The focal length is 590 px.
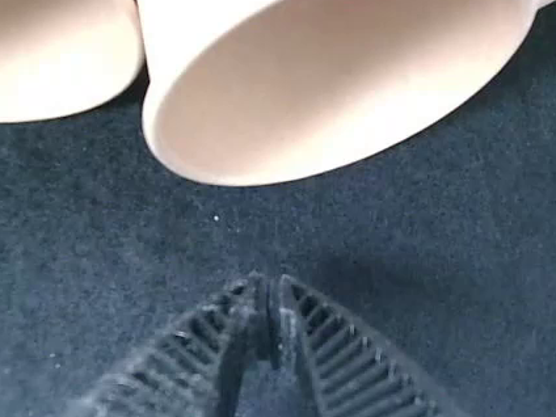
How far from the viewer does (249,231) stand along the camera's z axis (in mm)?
147

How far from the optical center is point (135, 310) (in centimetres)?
14.2

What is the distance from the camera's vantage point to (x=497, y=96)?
0.15 m

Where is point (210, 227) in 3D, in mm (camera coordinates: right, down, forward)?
(-16, 5, 146)

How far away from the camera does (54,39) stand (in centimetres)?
14.3

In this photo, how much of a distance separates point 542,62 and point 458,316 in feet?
0.23

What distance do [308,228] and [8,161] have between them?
75mm

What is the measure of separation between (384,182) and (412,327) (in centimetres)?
3.6

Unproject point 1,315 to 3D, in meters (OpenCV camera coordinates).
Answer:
(-0.065, 0.025, 0.143)

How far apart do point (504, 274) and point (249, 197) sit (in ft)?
0.22

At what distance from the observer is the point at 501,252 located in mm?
146

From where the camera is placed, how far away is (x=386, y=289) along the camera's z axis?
0.478 feet

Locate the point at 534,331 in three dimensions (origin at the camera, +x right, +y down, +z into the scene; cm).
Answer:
(6.3, 3.0, 14.4)

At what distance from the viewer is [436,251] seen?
5.77 inches

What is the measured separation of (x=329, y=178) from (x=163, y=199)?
0.135 feet

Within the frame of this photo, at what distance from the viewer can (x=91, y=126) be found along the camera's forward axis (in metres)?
0.15

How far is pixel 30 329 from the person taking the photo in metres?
0.14
